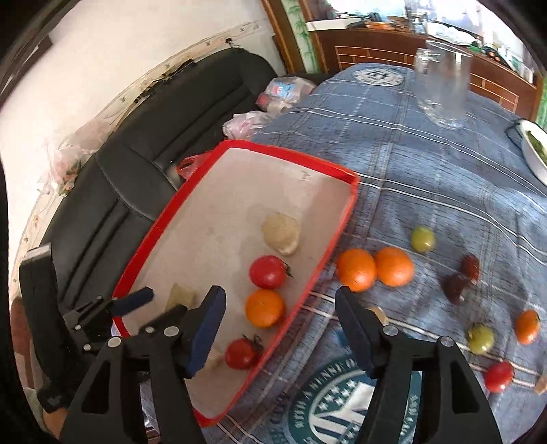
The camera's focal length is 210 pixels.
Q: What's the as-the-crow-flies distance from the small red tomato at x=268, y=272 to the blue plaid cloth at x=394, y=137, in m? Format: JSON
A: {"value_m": 0.263}
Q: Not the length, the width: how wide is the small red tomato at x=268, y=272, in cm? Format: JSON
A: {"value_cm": 3.2}
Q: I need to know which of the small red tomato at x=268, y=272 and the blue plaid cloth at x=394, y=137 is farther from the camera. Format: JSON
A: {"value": "blue plaid cloth"}
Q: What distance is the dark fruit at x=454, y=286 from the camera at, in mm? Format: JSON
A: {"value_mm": 130}
